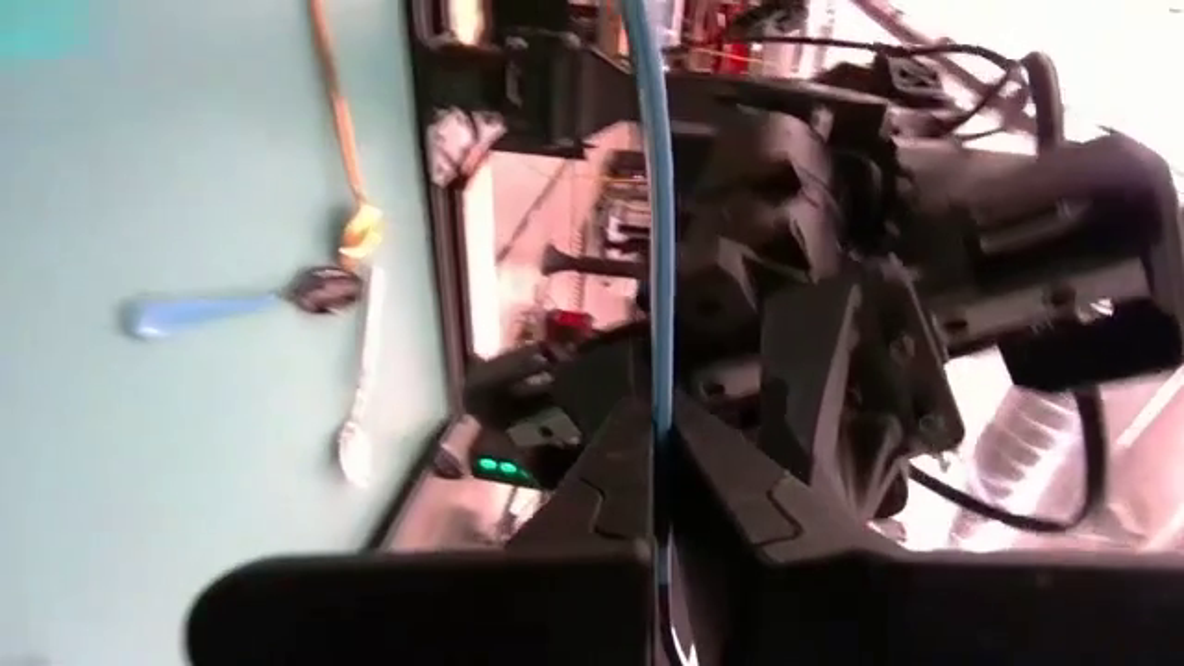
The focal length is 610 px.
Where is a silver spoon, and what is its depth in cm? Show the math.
Pixel: (356, 446)
Edge pixels: (353, 485), (366, 282)
Apparent size = sqrt((366 - 353)^2 + (485 - 282)^2) = 203 px
Physical size ≈ 16.9 cm
Distance from the camera = focal length * physical size / apparent size = 610 * 16.9 / 203 = 50.8 cm
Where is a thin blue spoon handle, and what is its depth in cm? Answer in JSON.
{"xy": [161, 317], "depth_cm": 29.2}
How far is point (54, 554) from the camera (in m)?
0.257
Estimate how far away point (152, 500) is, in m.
0.303
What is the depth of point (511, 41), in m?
0.484
